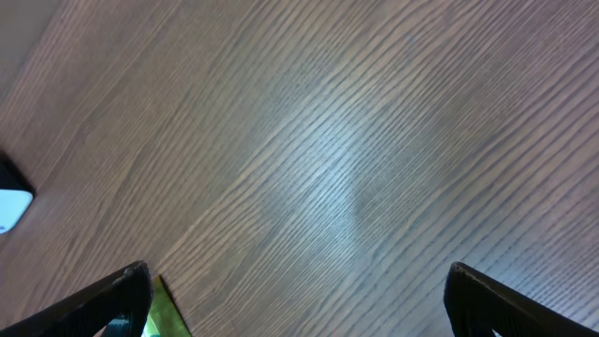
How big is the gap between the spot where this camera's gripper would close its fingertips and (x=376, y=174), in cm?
23.0

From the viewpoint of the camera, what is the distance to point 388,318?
11.93 inches

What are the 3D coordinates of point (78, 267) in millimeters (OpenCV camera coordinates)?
(-304, 140, 418)

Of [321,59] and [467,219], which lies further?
[321,59]

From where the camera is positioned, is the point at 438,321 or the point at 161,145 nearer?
the point at 438,321

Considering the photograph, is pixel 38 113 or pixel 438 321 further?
pixel 38 113

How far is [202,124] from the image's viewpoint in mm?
367

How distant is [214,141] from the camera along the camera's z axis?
362mm

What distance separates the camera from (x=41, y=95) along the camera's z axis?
1.457ft

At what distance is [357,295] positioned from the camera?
0.312 metres

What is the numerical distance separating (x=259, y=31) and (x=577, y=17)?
0.301 meters

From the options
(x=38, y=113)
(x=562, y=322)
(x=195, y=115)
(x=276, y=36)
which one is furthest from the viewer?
(x=38, y=113)

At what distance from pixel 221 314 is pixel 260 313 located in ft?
0.165

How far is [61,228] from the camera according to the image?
1.406 ft

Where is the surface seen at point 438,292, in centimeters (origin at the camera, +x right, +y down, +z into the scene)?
(13.7, 12.1, 29.1)

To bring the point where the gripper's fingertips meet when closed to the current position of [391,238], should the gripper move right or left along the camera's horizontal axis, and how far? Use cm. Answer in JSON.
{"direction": "right", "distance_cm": 9.5}

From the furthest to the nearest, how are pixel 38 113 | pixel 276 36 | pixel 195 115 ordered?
pixel 38 113 → pixel 195 115 → pixel 276 36

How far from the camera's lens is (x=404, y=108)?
0.302 m

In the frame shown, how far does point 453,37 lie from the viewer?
291 mm

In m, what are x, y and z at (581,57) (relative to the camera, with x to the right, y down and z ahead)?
(0.248, -0.095, 0.262)

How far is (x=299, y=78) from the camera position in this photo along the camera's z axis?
0.333m

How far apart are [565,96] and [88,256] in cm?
57.5

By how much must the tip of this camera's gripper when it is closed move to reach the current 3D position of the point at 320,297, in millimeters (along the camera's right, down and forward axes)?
(26, 104, 228)

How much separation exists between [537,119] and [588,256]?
0.409ft

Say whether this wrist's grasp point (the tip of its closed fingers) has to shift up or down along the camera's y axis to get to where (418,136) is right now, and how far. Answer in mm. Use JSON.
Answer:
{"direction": "up", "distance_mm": 65}

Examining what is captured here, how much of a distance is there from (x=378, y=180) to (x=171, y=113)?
26.3 cm

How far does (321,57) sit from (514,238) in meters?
0.256
